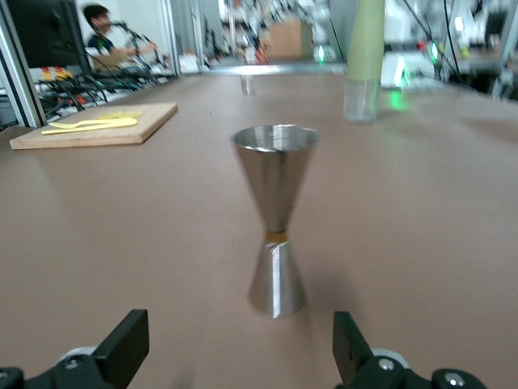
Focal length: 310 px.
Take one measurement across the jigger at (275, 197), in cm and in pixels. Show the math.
Actual size ≈ 12.3 cm
Opposite edges: (275, 125), (275, 317)
Apparent size = 317 − 125 = 192 px
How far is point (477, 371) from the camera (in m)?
0.17
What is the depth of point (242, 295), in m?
0.22
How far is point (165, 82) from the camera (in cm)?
157.9
